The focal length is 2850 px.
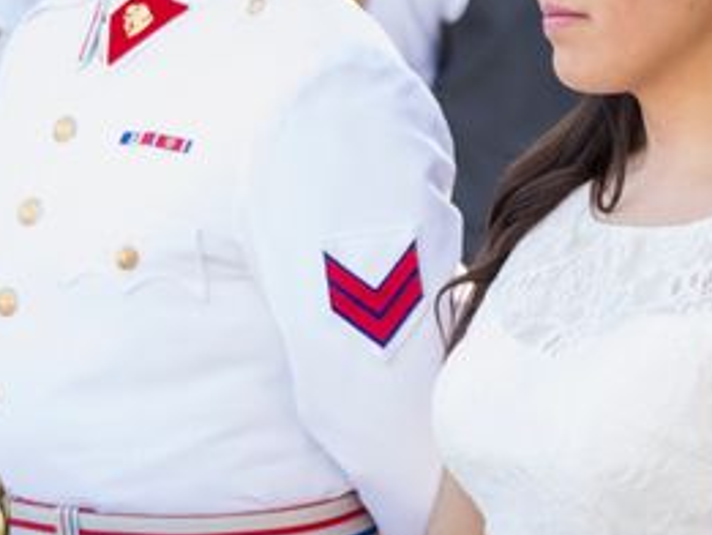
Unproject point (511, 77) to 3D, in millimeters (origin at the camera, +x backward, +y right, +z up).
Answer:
(-4467, 244, 298)

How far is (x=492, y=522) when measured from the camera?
2328mm

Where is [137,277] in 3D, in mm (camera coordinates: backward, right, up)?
(-2704, -207, -9)

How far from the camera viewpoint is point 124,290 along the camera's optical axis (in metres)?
2.70

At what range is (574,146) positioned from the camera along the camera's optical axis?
2475 mm

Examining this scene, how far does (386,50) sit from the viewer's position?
277 centimetres

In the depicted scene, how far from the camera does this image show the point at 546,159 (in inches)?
98.0

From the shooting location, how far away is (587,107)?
8.17ft

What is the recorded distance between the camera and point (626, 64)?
2295mm

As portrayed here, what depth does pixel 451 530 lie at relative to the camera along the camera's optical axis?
2.45 m

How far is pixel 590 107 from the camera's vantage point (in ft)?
8.17

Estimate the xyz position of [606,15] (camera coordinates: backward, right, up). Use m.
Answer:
(-2.29, 0.20, 0.20)
